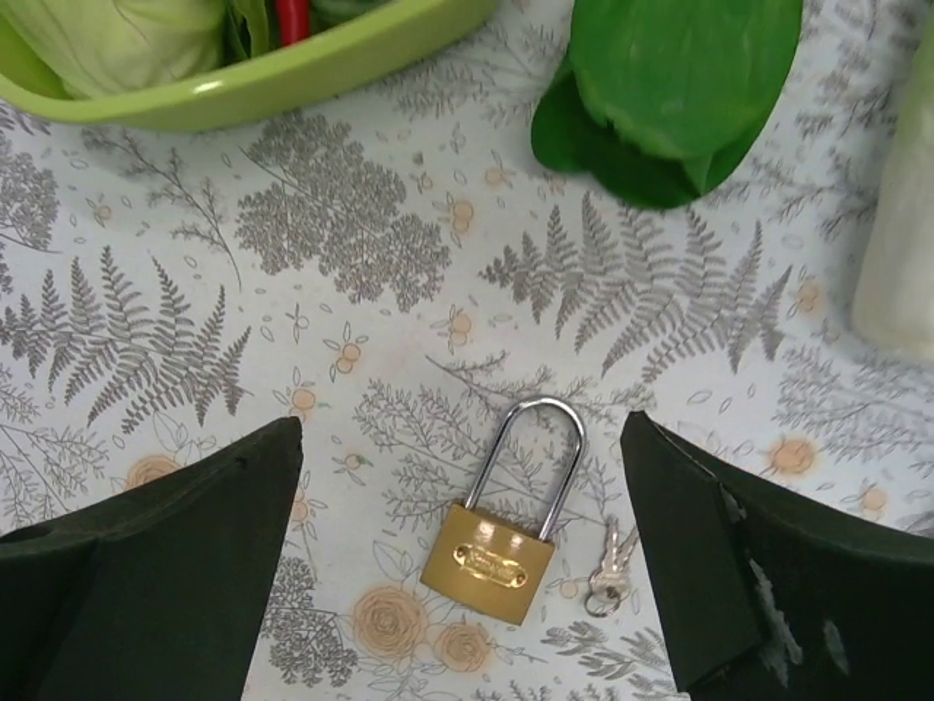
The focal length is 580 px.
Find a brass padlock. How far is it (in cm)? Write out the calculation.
Location: (488, 562)
Edges: (468, 607), (560, 400)
Size in the image = sqrt((560 - 468)^2 + (607 - 400)^2) = 227 px
Actual size: about 11.4 cm
Distance = focal length * actual size / size in the image = 580 * 11.4 / 227 = 29.1 cm
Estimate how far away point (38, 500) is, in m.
0.322
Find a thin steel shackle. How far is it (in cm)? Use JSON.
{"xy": [530, 402], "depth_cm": 29.3}
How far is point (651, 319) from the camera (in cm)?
29.5
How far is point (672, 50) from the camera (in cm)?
23.0
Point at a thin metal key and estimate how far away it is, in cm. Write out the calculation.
Location: (610, 587)
Edges: (604, 617), (620, 532)
Size in the image = sqrt((620 - 604)^2 + (617 - 532)^2) = 86 px
Actual size: about 4.5 cm
Distance = focal length * actual size / size in the image = 580 * 4.5 / 86 = 30.3 cm
